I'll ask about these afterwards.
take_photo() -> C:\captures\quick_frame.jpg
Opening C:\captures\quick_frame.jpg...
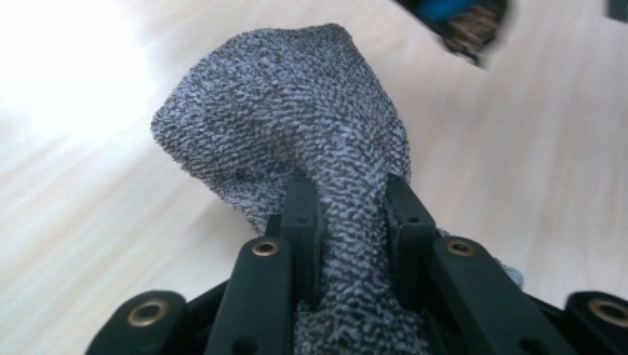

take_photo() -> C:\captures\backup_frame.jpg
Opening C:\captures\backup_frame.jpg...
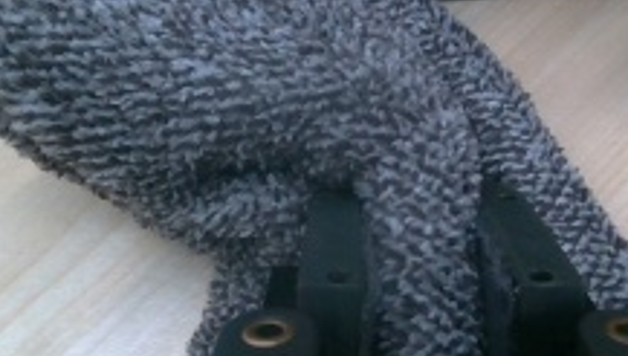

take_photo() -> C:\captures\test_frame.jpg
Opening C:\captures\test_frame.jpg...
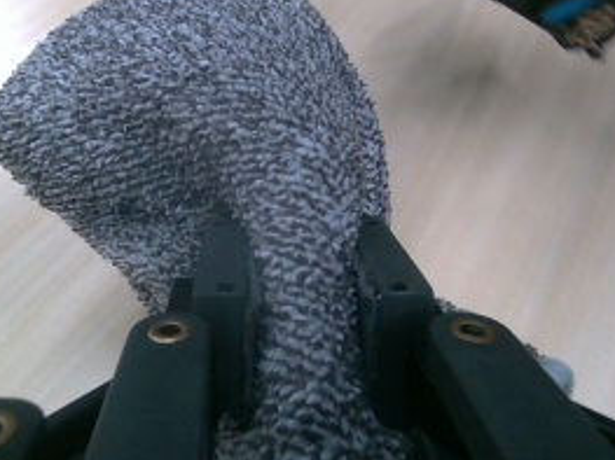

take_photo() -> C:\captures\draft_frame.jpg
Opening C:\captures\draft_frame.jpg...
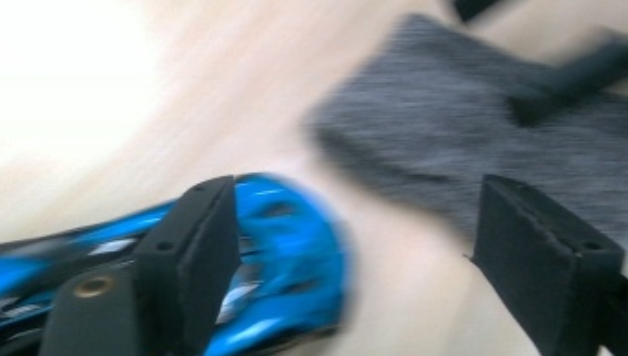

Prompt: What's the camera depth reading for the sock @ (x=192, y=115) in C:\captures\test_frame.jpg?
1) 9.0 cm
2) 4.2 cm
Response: 1

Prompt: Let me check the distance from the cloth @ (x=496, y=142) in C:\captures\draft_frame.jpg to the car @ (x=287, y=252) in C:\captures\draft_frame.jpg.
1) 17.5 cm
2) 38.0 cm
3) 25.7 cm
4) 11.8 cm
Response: 4

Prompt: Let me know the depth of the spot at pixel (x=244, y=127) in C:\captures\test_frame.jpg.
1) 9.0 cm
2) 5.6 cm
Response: 1

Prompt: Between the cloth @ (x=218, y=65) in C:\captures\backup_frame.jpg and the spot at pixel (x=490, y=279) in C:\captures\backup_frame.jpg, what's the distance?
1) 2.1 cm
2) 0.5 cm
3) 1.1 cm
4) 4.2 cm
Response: 4

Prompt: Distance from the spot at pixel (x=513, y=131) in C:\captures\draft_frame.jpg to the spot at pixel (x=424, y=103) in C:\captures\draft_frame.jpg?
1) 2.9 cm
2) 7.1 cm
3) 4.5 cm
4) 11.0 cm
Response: 3

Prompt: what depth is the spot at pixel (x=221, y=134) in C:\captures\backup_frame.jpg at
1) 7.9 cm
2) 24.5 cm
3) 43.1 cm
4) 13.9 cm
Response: 1

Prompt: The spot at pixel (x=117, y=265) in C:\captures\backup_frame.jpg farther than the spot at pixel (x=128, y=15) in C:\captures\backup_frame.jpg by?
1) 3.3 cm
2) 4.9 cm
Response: 2

